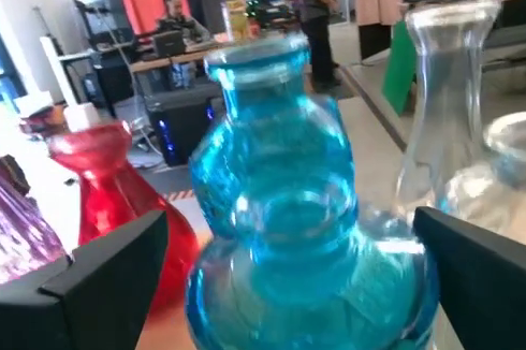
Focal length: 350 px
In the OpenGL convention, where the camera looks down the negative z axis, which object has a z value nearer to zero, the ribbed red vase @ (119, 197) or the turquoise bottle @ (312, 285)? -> the turquoise bottle
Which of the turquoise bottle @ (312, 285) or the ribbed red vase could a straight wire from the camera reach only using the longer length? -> the ribbed red vase
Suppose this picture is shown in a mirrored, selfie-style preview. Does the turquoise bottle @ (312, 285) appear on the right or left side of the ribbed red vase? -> left
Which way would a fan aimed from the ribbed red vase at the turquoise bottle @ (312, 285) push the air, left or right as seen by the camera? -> right
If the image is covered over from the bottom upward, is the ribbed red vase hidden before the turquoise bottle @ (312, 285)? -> no
